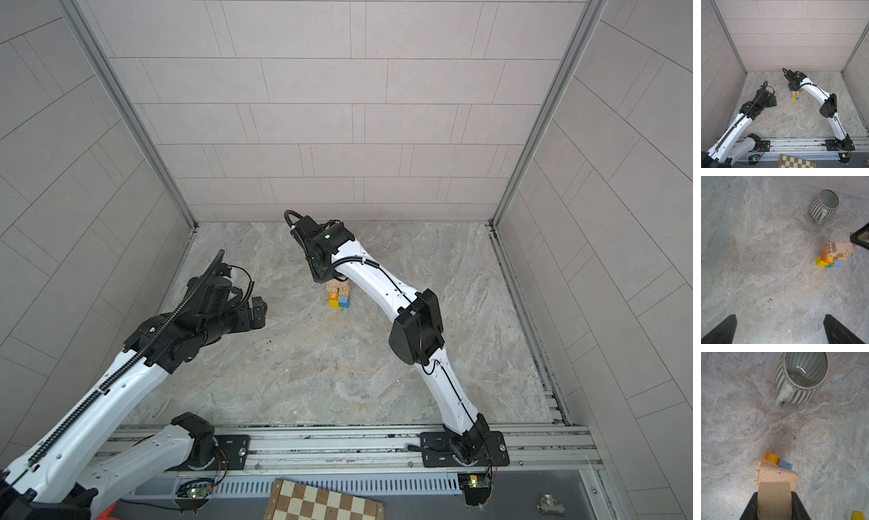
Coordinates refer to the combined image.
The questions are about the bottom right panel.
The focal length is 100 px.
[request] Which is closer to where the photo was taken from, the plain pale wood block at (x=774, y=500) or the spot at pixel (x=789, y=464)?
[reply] The plain pale wood block at (x=774, y=500).
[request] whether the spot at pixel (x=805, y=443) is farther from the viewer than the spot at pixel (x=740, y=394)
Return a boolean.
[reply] True
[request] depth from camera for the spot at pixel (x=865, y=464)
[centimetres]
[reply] ~31.0 cm.
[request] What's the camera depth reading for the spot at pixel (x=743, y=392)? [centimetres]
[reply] ~23.1 cm.
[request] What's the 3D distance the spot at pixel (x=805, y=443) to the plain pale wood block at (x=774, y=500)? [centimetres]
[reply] ~19.5 cm.
